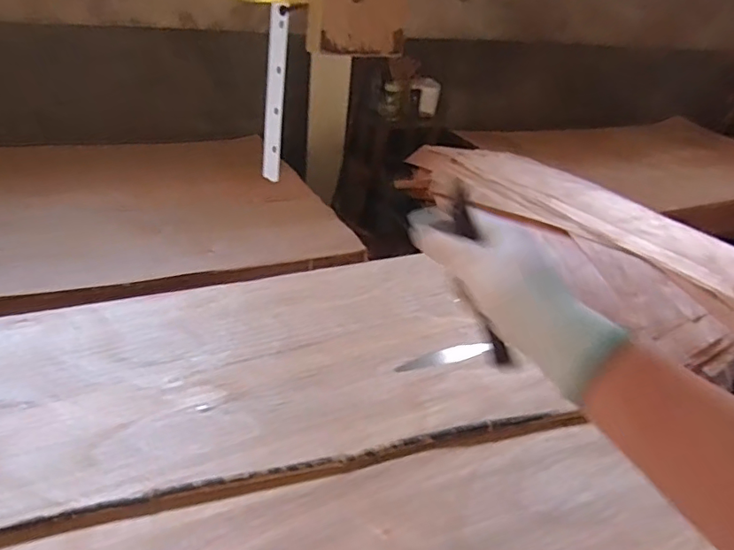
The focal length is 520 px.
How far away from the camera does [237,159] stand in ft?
8.416

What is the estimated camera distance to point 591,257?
186.9 centimetres

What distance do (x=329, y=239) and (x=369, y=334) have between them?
119.8 centimetres

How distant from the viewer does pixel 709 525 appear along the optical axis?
30.2 centimetres

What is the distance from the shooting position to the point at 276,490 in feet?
2.222

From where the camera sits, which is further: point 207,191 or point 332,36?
point 207,191

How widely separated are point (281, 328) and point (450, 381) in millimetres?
339

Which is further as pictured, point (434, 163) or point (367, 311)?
point (434, 163)

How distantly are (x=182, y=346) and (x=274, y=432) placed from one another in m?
0.261

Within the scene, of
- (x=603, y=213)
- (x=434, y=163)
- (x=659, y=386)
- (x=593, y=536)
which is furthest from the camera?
(x=434, y=163)

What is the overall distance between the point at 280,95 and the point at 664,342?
4.980 feet

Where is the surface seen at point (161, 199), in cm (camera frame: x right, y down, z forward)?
(-91.0, -33.3, 222.9)

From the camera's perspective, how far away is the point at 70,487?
628 mm

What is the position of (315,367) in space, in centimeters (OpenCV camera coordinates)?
(-9.4, 16.7, 91.7)

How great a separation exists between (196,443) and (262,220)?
64.37 inches

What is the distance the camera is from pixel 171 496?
2.099ft

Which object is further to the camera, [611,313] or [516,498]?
[611,313]

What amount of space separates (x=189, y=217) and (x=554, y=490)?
1864 millimetres

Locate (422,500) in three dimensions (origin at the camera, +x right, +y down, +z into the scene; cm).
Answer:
(7.7, 32.1, 73.0)

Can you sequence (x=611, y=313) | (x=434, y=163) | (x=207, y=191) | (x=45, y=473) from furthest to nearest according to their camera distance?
(x=434, y=163) > (x=207, y=191) > (x=611, y=313) > (x=45, y=473)

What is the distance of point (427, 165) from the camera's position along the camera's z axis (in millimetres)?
2656

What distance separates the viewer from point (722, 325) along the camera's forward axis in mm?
1578

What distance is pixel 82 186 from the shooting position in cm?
214.6
